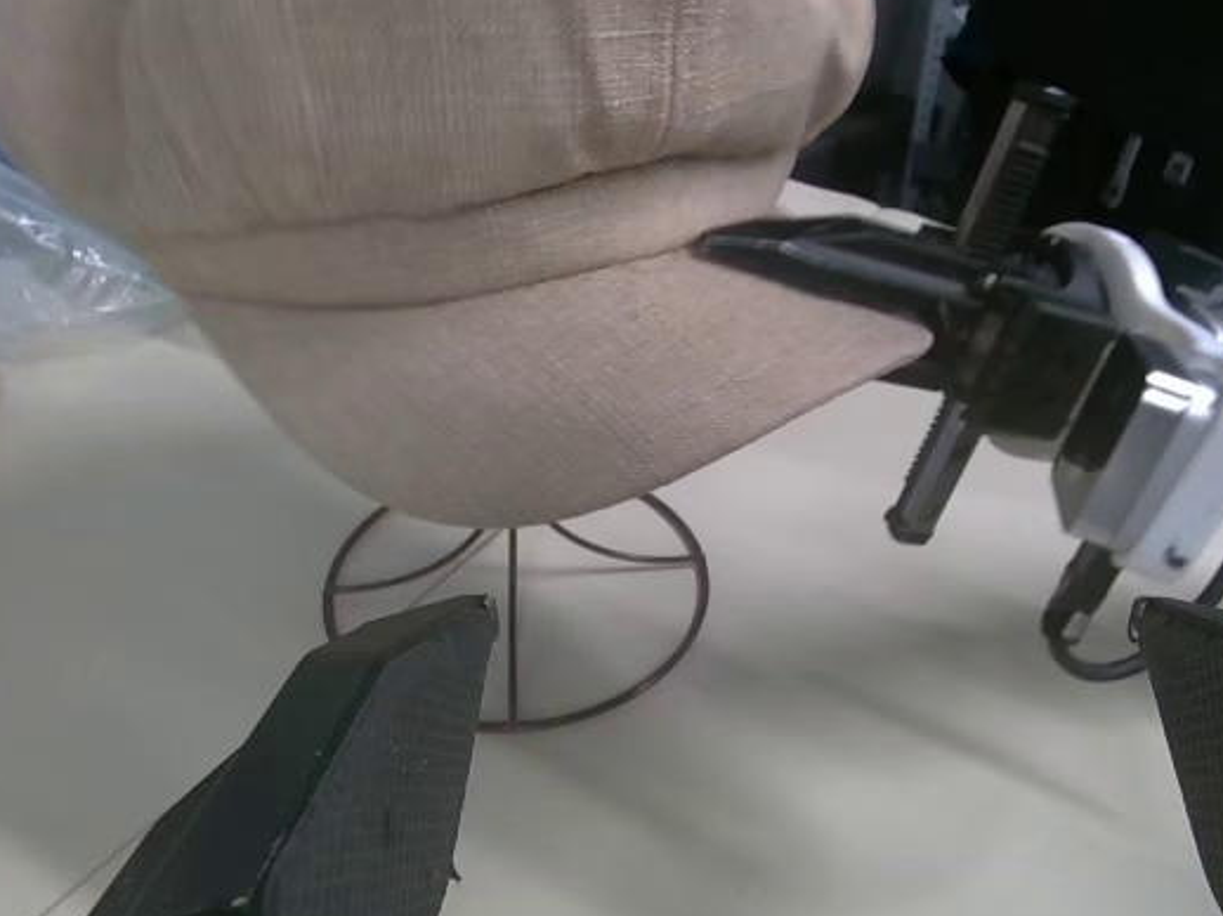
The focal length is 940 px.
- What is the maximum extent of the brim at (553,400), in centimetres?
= 14.3
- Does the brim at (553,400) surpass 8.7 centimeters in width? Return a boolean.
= false
